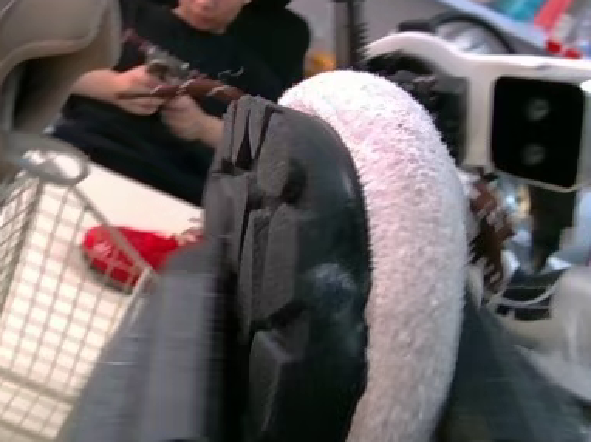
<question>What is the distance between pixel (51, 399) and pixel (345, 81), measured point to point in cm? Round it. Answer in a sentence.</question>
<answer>Pixel (51, 399) and pixel (345, 81) sit about 39 centimeters from each other.</answer>
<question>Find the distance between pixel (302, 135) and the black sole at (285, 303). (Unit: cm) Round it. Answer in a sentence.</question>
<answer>A string stretched from pixel (302, 135) to the black sole at (285, 303) would measure 2 centimeters.</answer>
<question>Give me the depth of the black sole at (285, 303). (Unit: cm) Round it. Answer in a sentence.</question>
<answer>Measured from the camera, the black sole at (285, 303) is 6 centimeters away.</answer>
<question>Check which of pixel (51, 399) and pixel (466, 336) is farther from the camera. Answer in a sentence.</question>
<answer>Between pixel (51, 399) and pixel (466, 336), the one lying at greater depth is pixel (51, 399).</answer>
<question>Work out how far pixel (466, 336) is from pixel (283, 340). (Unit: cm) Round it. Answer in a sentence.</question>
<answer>Between pixel (466, 336) and pixel (283, 340), the distance is 2 centimeters.</answer>
